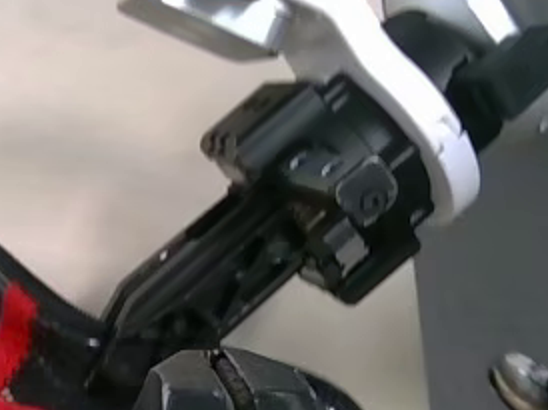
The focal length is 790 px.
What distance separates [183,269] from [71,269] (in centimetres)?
6.9

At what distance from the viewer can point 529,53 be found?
0.219 metres

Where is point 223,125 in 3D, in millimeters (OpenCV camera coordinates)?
(-15, -22, 224)

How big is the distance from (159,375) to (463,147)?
14.4cm

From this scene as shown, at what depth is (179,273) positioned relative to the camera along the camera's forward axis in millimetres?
216

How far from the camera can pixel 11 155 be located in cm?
31.3

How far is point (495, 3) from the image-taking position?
9.06 inches

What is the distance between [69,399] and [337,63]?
0.117 metres

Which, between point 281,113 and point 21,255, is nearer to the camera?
point 281,113

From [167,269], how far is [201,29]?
0.210 feet

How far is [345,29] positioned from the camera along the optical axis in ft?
0.671

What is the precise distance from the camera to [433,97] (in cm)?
20.6

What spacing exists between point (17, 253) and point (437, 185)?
0.142 meters

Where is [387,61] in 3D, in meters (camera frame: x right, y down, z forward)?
(0.026, -0.034, 0.206)

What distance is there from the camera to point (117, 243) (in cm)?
28.5

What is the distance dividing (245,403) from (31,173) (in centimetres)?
25.2

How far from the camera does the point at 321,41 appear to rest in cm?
21.0

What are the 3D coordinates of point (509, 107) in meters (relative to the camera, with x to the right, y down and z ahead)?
(0.058, -0.024, 0.215)

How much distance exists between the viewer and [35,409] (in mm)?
210

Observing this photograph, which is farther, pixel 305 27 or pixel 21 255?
pixel 21 255
